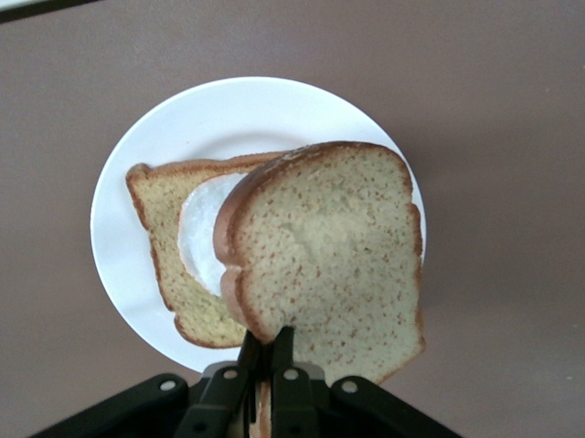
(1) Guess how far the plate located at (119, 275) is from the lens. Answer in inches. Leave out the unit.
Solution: 9.3
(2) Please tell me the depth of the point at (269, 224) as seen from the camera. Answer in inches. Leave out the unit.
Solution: 5.4
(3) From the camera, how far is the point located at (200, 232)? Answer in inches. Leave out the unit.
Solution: 8.5
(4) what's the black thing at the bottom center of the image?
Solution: It's a two-fingered gripper.
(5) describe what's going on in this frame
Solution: A black gripper is at the edge of a slice of bread over a white plate. Another slice lies on the plate, with a round white piece partly covered between the two. The plate sits on a plain brownish surface.
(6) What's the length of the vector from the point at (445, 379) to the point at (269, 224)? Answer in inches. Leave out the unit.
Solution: 11.0
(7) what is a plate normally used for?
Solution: holding and serving food
